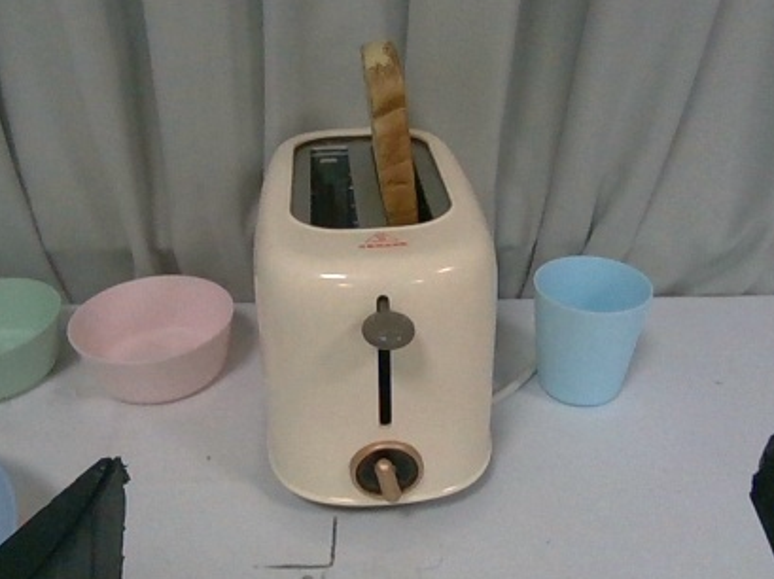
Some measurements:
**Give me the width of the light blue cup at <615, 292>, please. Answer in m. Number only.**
0.065

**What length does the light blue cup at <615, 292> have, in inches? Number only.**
4.0

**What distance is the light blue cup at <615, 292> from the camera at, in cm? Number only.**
51.4

